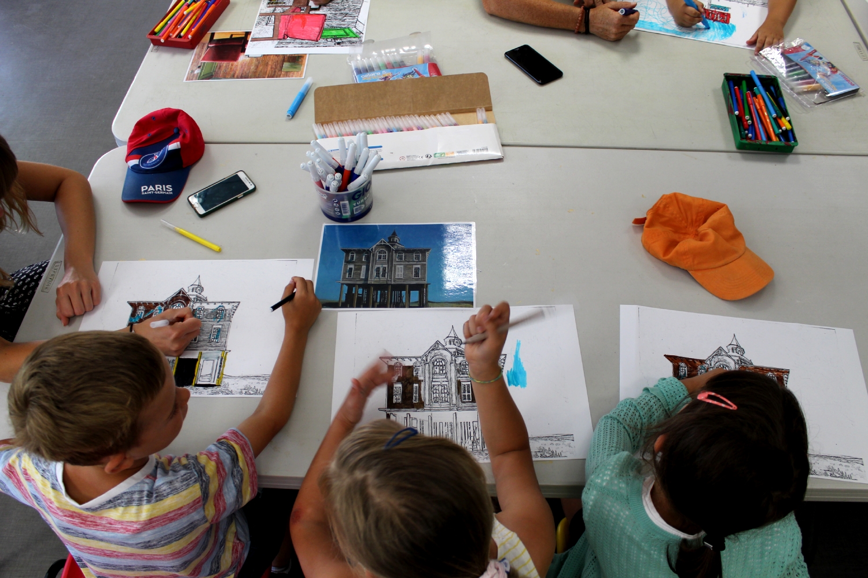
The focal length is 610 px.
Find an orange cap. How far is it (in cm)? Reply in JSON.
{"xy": [704, 245], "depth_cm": 102.8}
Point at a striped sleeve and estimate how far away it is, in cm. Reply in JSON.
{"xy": [227, 475], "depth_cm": 84.5}
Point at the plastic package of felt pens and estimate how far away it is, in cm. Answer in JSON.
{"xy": [394, 59], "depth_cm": 133.6}
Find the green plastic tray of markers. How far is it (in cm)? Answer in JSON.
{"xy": [736, 120], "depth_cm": 121.0}
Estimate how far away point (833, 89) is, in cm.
127.0
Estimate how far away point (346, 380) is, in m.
0.95
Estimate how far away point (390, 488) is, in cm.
66.6
